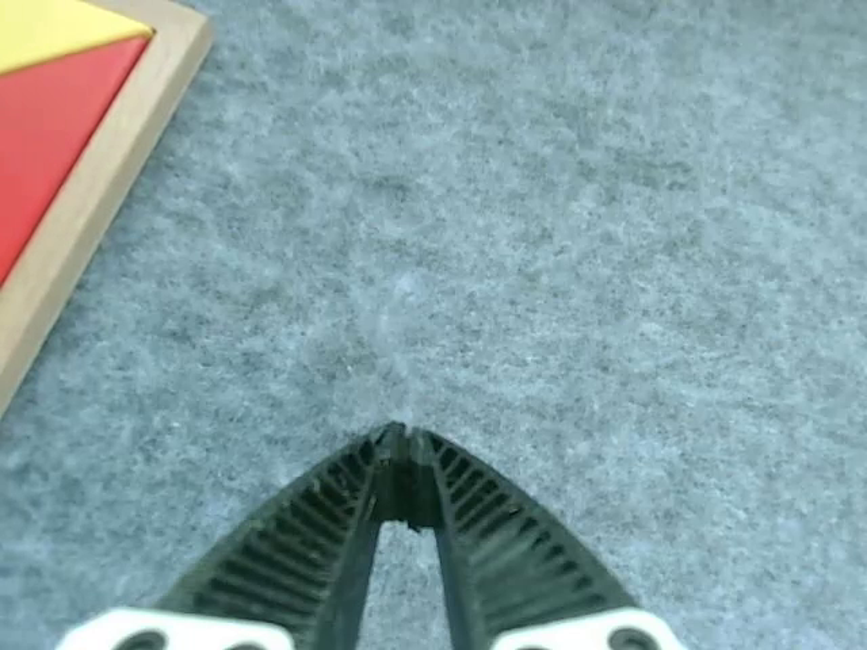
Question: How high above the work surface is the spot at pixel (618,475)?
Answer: roughly 0.0 inches

